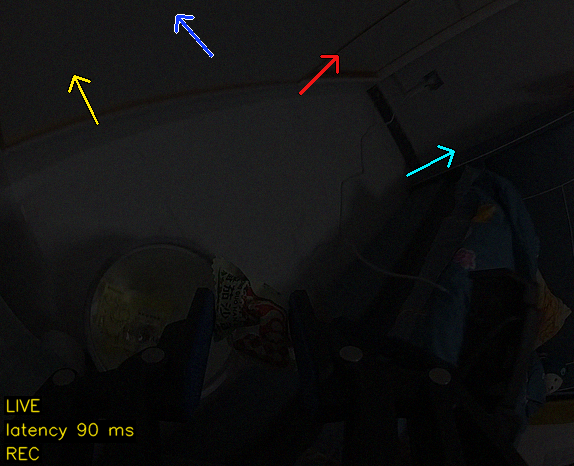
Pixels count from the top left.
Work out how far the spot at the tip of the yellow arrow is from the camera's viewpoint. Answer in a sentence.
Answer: The depth is 0.270 meters.
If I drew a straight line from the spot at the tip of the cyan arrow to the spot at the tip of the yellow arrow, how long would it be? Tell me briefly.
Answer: About 1.488 meters, straight-line.
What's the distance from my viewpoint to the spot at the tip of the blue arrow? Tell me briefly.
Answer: 0.286 meters from the camera.
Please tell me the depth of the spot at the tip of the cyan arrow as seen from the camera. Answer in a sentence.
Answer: I'd say 1.267 meters.
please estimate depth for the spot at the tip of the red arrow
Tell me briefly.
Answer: Roughly 0.771 meters from the viewpoint.
